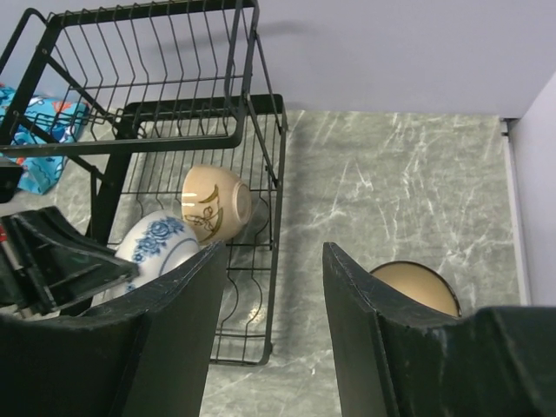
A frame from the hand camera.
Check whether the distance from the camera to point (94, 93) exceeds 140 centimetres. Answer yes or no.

No

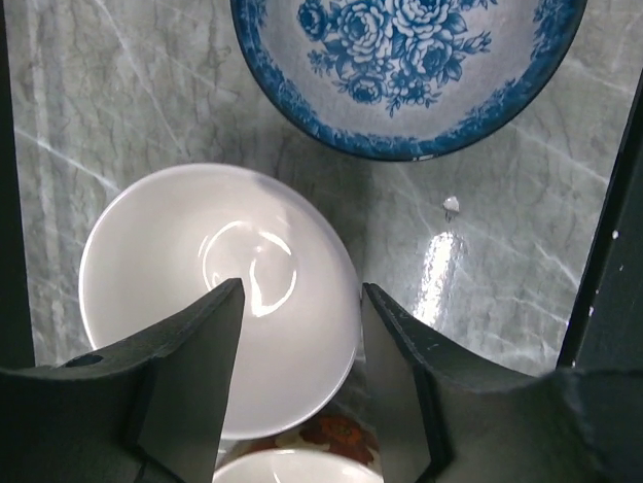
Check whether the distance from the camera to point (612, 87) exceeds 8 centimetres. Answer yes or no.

Yes

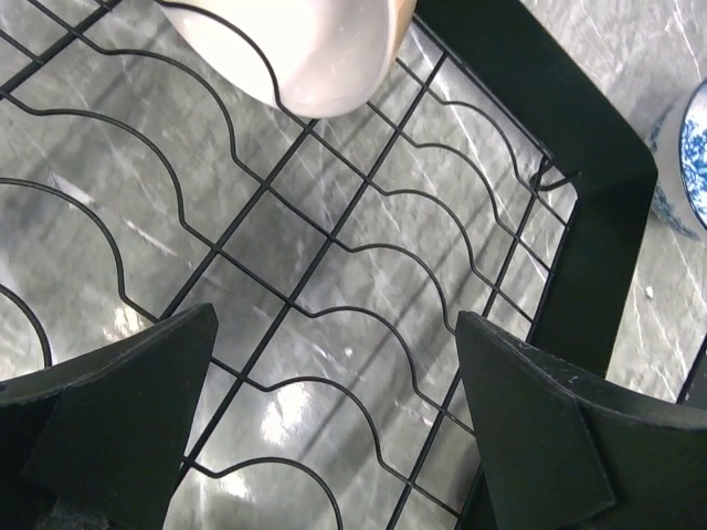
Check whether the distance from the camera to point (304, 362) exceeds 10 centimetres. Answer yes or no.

Yes

